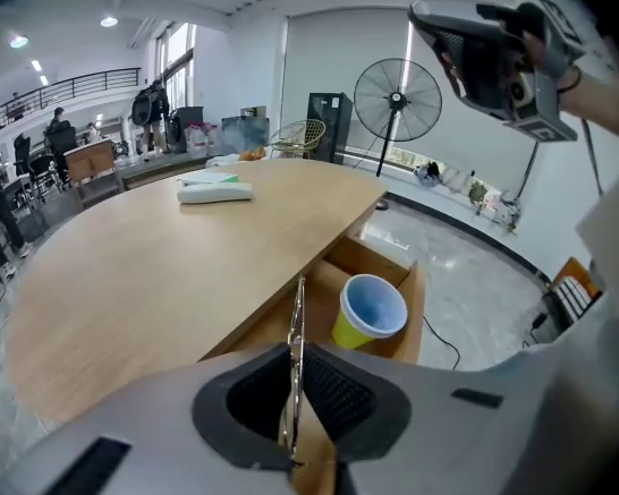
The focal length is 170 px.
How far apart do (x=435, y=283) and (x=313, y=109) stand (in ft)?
6.460

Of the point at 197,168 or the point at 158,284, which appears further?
the point at 197,168

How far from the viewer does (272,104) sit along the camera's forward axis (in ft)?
6.938

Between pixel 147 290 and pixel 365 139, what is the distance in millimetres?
2572

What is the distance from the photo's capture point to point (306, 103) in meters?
2.104

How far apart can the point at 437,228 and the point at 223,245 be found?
6.798ft

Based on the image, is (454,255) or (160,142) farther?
(160,142)

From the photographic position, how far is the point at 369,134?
6.461 ft

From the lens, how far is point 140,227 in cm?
17.1

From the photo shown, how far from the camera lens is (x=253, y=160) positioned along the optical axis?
168.0cm

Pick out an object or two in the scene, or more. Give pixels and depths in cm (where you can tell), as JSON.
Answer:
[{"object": "standing fan", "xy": [396, 100]}, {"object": "thin metal utensil", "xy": [295, 363]}, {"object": "cup", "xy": [370, 313], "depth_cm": 20.7}, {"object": "drawer", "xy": [382, 264], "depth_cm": 27.6}]

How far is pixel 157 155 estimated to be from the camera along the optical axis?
2152 millimetres

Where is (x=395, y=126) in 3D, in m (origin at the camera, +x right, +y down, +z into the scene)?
(0.831, -1.162, 1.372)

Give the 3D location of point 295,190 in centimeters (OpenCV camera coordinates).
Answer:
(-2.8, -11.5, 33.6)

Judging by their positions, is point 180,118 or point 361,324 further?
point 180,118

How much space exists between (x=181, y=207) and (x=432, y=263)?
1.404 m

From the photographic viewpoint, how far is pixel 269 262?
152 millimetres

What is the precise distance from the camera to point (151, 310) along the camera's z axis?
0.294 feet
